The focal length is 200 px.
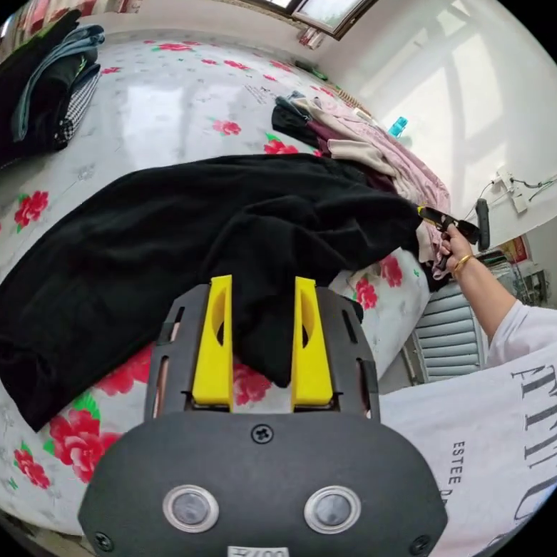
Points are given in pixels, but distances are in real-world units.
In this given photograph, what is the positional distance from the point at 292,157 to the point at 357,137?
34.7 cm

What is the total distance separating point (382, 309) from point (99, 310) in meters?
0.56

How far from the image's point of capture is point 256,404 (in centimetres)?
25.5

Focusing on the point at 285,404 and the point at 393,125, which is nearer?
the point at 285,404

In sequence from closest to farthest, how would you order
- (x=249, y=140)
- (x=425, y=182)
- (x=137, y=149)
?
(x=137, y=149) < (x=249, y=140) < (x=425, y=182)

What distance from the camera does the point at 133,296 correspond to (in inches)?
8.81

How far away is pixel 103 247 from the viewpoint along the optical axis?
8.40 inches

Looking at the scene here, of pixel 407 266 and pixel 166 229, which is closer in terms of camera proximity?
pixel 166 229

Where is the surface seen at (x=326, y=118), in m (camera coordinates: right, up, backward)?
(0.190, 0.596, -0.599)

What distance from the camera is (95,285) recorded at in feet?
0.66

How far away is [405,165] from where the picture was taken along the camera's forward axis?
23.16 inches

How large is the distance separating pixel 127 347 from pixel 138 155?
13.75 inches

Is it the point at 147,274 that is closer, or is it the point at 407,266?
the point at 147,274

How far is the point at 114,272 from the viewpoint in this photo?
8.58 inches

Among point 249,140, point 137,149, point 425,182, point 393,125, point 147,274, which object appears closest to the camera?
point 147,274

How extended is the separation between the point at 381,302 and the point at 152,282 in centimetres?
48.4

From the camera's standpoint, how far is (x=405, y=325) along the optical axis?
496 millimetres

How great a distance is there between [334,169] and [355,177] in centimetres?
8.1

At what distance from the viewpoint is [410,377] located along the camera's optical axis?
160.5cm

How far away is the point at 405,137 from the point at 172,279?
170.8cm

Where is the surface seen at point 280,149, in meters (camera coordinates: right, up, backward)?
(0.009, 0.354, -0.484)

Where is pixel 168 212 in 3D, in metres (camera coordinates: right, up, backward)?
(-0.169, 0.103, -0.272)

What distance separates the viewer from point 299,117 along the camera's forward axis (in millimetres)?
592
